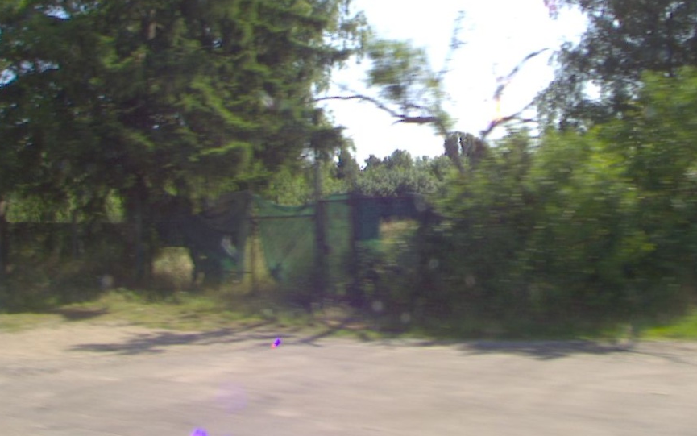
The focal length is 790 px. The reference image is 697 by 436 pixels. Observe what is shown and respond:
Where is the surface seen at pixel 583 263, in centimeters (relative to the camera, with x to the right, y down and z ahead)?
(382, 72, 1279)

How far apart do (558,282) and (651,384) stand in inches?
177

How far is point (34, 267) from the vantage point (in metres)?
18.2

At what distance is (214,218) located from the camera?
17023mm

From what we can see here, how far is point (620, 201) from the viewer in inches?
525

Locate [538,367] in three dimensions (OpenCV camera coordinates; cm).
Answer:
(231, 173, 952)

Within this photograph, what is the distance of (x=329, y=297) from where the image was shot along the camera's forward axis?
48.5 feet

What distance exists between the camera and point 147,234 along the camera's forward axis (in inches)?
732

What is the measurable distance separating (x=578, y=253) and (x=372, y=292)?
12.1ft

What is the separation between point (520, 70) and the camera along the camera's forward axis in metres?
14.6

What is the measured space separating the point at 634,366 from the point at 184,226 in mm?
10848

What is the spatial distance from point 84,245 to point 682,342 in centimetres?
1291

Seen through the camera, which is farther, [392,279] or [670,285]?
[392,279]

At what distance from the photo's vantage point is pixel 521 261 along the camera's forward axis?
1312 centimetres

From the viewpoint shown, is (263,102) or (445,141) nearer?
(445,141)

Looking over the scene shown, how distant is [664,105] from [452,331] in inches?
204

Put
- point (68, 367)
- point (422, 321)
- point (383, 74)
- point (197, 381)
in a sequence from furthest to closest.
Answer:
point (383, 74) → point (422, 321) → point (68, 367) → point (197, 381)

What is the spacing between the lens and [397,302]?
45.4 feet

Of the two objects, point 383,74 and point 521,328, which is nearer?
point 521,328

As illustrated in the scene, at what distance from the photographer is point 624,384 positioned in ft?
27.5

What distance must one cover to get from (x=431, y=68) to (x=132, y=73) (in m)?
5.80

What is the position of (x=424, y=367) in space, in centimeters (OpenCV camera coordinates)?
(93, 175, 965)

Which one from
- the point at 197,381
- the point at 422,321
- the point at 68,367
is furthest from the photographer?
the point at 422,321
